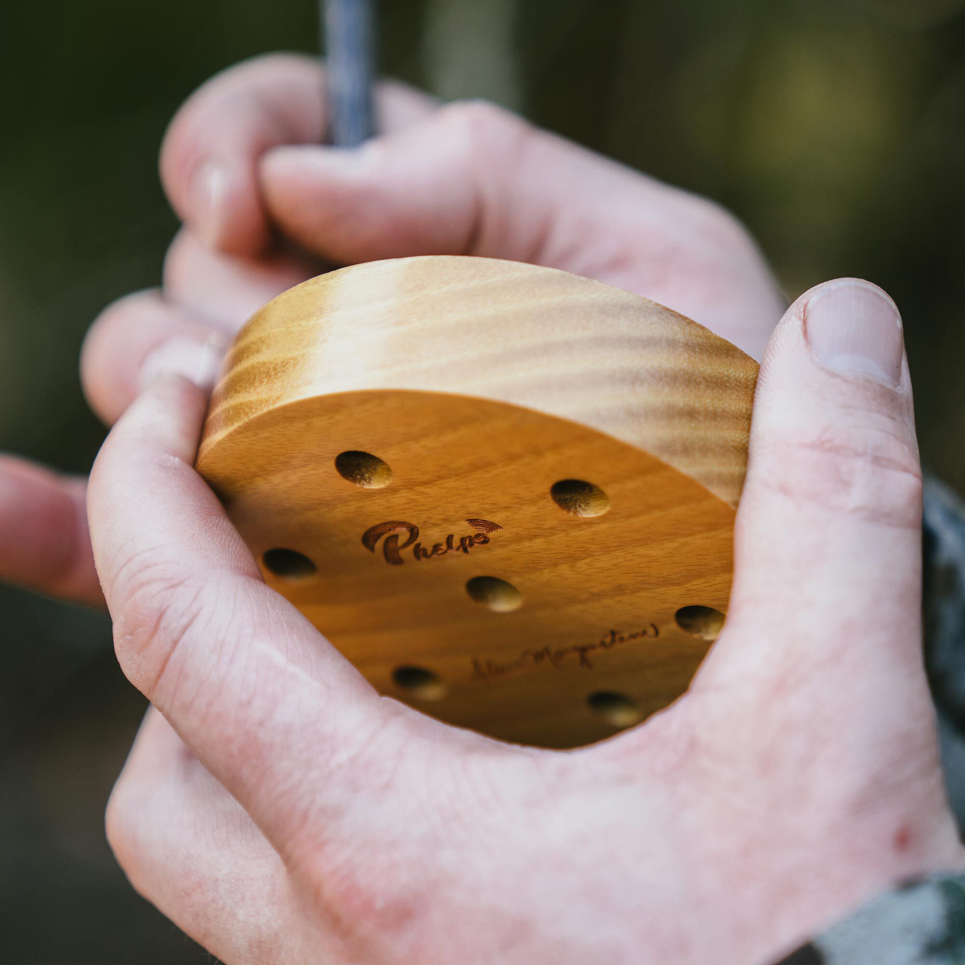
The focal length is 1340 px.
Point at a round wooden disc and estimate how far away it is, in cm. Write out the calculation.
Pixel: (488, 485)
Edges: (229, 358), (723, 601)
Span in pixels = √((723 − 229)² + (601 − 358)²) = 551 px
True span ≈ 8.2 cm
Distance = focal length × true span ÷ span in pixels = 1340 × 8.2 ÷ 551 = 19.9 cm
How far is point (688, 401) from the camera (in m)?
0.19
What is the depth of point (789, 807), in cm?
17.8
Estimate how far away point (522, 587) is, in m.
0.22
